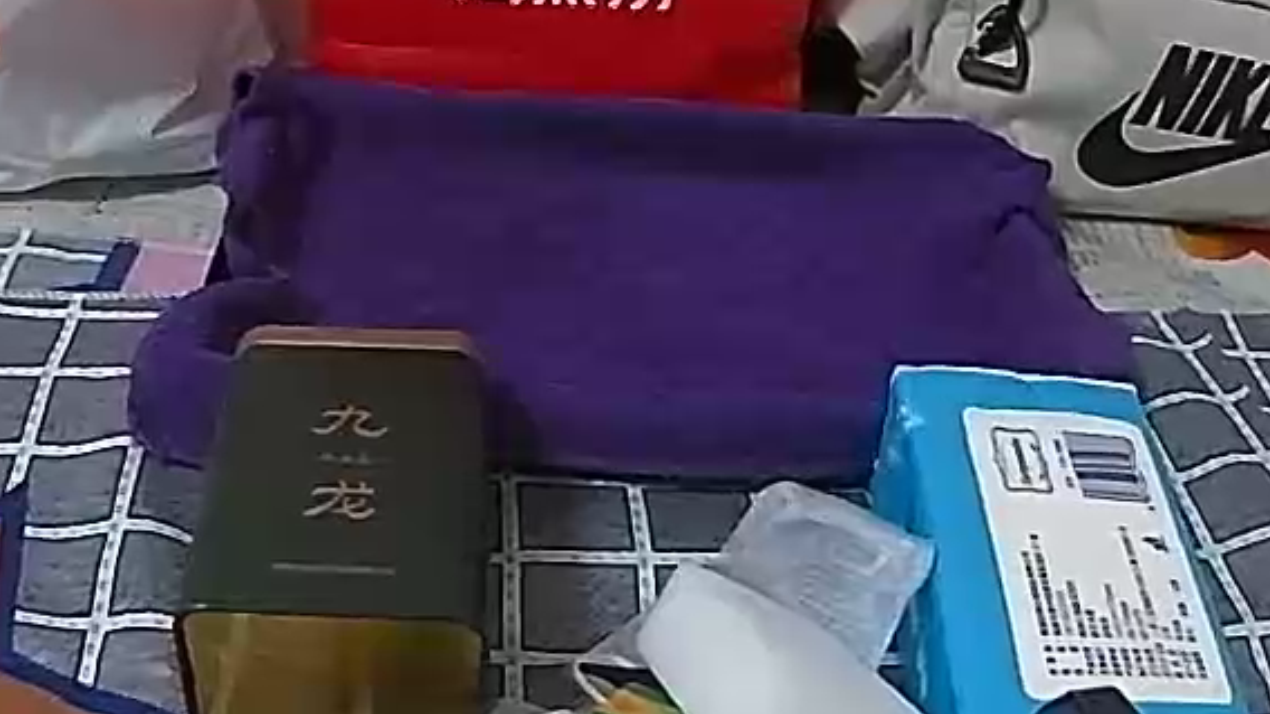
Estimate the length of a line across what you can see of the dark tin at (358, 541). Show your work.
Physical size ≈ 8.0 cm
Opposite edges: (193, 538), (497, 545)
Apparent size = √((497 − 193)² + (545 − 538)²) = 304 px
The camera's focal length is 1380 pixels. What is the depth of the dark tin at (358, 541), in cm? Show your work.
Depth = focal length × physical size / apparent size = 1380 × 8.0 / 304 = 36.3 cm
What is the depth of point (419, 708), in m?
0.356
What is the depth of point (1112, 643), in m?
0.332
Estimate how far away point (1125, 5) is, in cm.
56.7
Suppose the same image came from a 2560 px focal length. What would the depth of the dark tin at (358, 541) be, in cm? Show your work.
Depth = focal length × physical size / apparent size = 2560 × 8.0 / 304 = 67.4 cm
